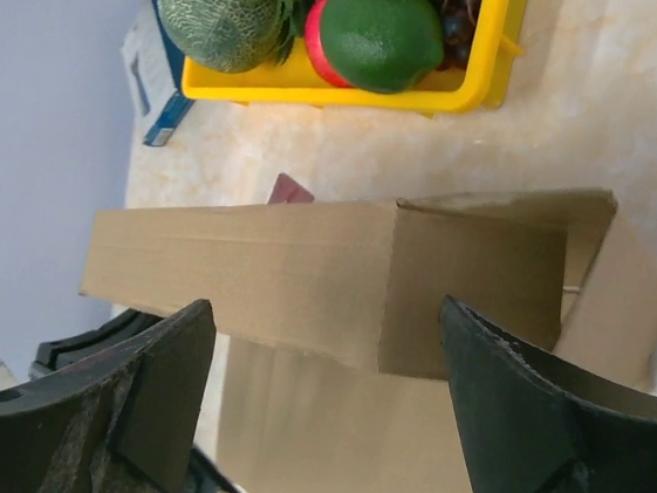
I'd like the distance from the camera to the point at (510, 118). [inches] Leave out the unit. 12.3
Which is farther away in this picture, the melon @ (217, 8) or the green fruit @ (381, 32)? melon
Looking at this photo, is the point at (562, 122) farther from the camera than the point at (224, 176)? No.
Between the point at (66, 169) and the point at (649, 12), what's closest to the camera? point at (649, 12)
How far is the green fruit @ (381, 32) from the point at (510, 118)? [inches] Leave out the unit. 4.5
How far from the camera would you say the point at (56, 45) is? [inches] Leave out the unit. 27.8
